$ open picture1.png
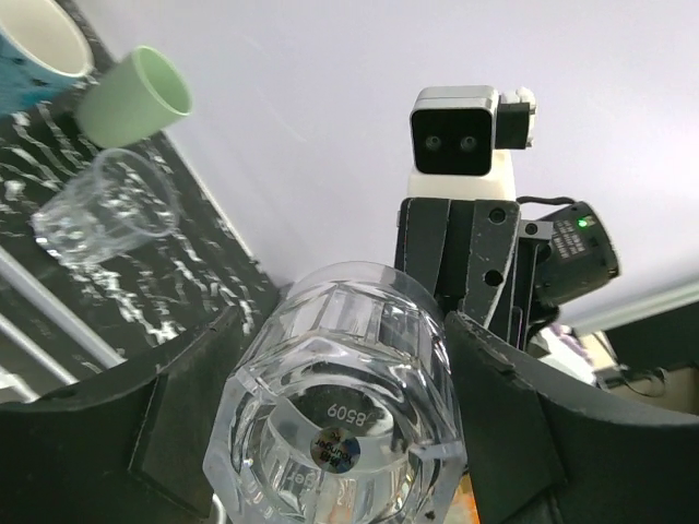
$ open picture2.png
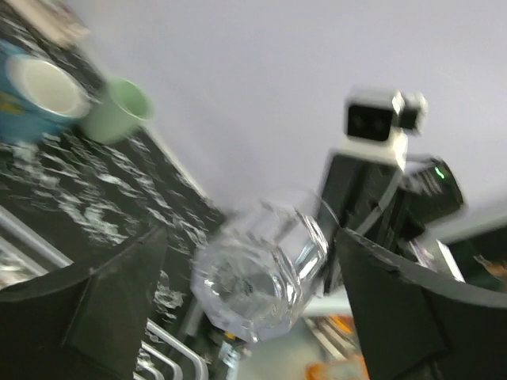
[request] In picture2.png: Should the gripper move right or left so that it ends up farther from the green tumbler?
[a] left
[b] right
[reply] b
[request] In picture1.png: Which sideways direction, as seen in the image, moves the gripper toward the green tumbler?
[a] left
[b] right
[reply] a
